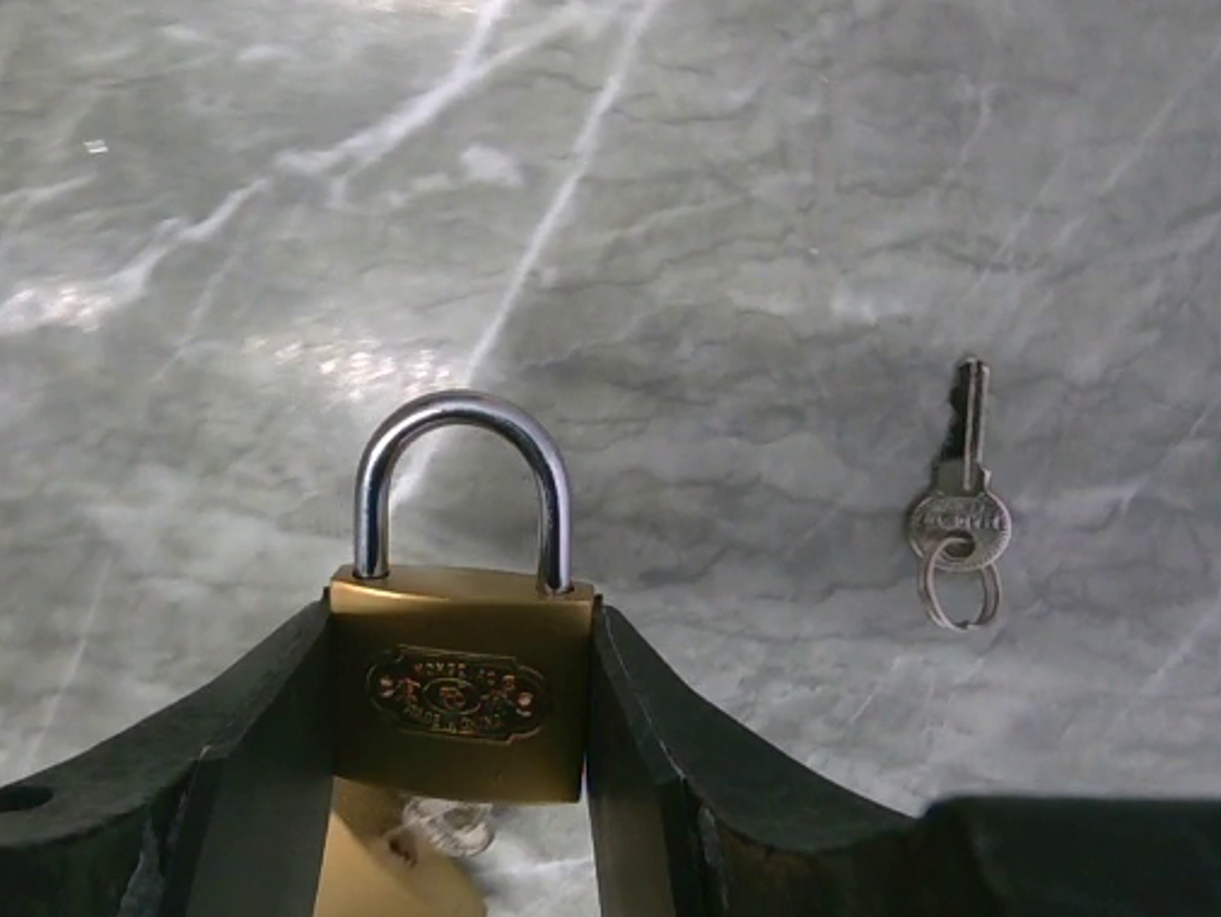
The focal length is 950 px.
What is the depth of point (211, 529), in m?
0.183
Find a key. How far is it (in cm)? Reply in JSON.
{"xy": [956, 507], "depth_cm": 15.0}
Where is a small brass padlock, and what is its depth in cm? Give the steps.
Location: (459, 688)
Edge pixels: (447, 796), (477, 394)
Apparent span = √((477 − 447)² + (796 − 394)²) = 403 px
Actual span ≈ 5.9 cm
Distance from the camera = focal length × actual span / apparent span = 950 × 5.9 / 403 = 13.9 cm
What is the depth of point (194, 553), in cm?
18.6
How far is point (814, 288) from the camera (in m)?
0.141
